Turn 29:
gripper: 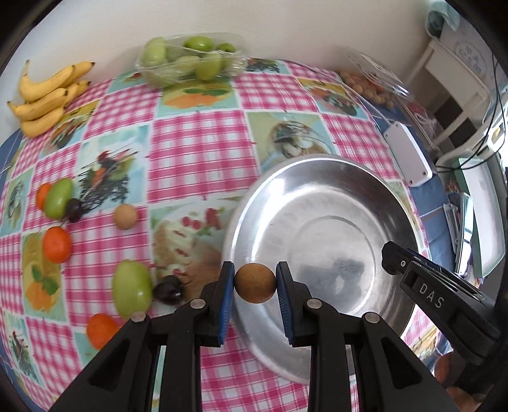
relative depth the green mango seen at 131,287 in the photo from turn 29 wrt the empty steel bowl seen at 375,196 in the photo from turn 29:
-8.6 cm.
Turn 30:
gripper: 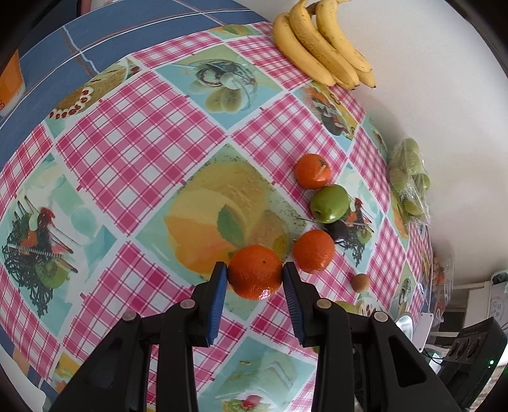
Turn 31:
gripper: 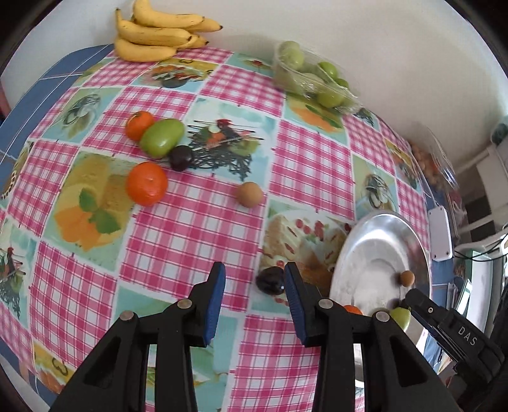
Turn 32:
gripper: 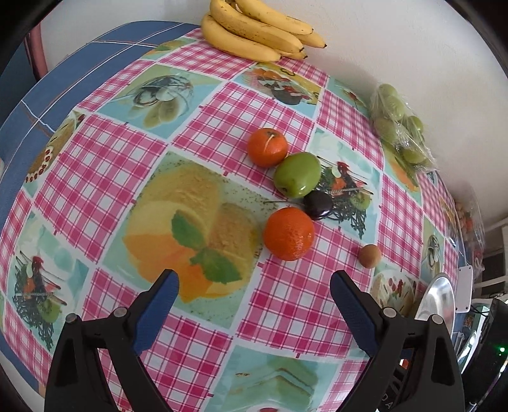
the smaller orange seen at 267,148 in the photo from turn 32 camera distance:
15.6 cm.
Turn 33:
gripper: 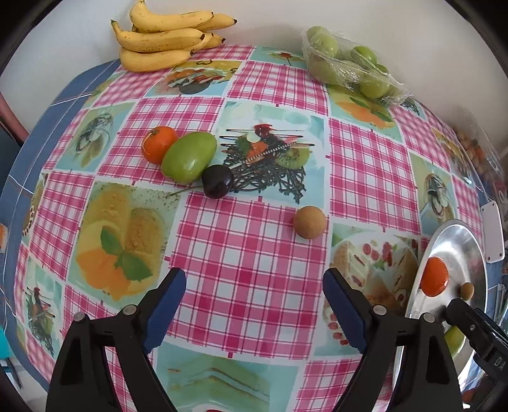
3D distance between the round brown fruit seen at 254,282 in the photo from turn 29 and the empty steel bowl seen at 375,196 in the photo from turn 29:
19.3 cm.
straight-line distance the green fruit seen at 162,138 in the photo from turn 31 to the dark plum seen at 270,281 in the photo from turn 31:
17.0 cm.
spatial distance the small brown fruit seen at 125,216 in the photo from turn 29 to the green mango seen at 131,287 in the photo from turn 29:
6.9 cm.
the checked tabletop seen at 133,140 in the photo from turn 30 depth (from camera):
13.4 cm.
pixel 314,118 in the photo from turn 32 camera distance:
22.5 cm.
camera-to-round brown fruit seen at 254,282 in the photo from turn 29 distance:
10.8 cm.
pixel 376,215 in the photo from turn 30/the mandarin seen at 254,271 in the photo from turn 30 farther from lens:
Pixel 376,215 in the photo from turn 30.
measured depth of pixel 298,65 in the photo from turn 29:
32.4 cm.
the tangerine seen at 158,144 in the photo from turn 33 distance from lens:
14.6 cm.
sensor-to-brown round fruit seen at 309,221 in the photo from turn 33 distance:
13.8 cm.
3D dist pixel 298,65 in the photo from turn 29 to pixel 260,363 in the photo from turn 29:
51.3 cm.
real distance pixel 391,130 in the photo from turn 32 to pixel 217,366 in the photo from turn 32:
37.9 cm.
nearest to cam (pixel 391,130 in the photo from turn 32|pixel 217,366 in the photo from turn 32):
Pixel 217,366 in the photo from turn 32.
